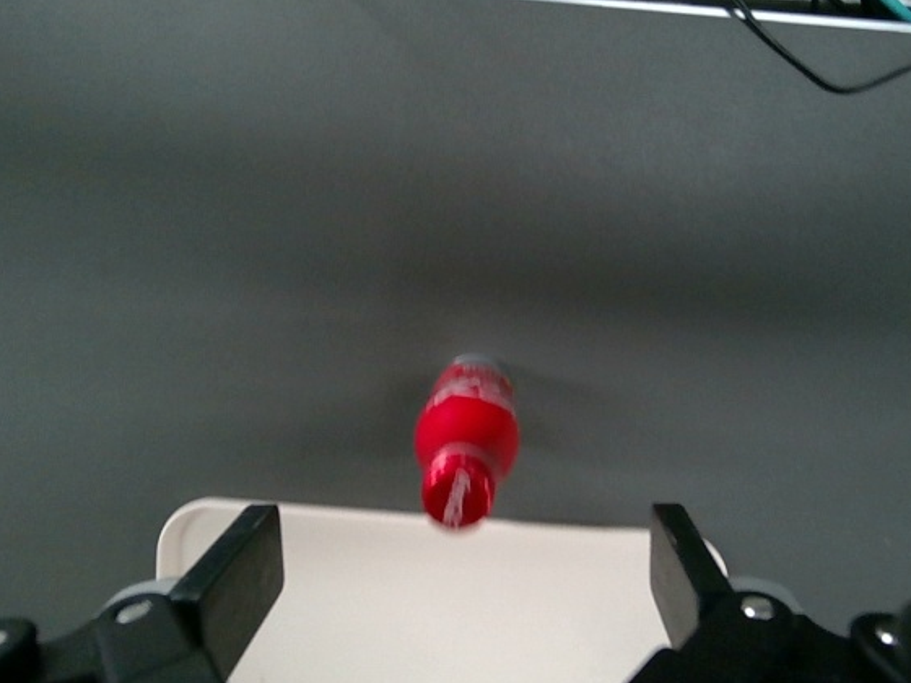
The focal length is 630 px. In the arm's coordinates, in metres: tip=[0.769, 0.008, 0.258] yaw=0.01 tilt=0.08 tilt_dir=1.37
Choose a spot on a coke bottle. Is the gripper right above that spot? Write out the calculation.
Coke bottle: pixel (467, 439)
Going straight down, the gripper lands at: (475, 392)
Gap right in the image ≈ -0.003 m
Gap up in the image ≈ -0.016 m
Image right, in the arm's axes = (cos(yaw), sin(yaw)) = (cos(0.01), sin(0.01)) = (1.000, 0.010)
Image up, in the arm's axes = (-sin(yaw), cos(yaw)) = (-0.010, 1.000)
Move = gap right × image right + gap up × image up = -0.003 × (1.000, 0.010) + (-0.016) × (-0.010, 1.000) = (-0.003, -0.016) m
Goal = tip + move = (0.769, 0.008) + (-0.003, -0.016) = (0.766, -0.008) m
Length of the move = √((-0.003)² + (-0.016)²) = 0.016 m
Lined up (within 0.02 m)? 0.016 < 0.02, so yes
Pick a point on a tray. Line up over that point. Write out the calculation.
Tray: pixel (557, 609)
Going straight down, the gripper lands at: (475, 392)
Gap right in the image ≈ 0.049 m
Gap up in the image ≈ -0.171 m
Image right, in the arm's axes = (cos(yaw), sin(yaw)) = (cos(0.01), sin(0.01)) = (1.000, 0.010)
Image up, in the arm's axes = (-sin(yaw), cos(yaw)) = (-0.010, 1.000)
Move = gap right × image right + gap up × image up = 0.049 × (1.000, 0.010) + (-0.171) × (-0.010, 1.000) = (0.051, -0.171) m
Goal = tip + move = (0.769, 0.008) + (0.051, -0.171) = (0.820, -0.163) m
Length of the move = √(0.051² + (-0.171)²) = 0.178 m
Lined up before moving (within 0.02 m)? 0.178 ≥ 0.02, so no
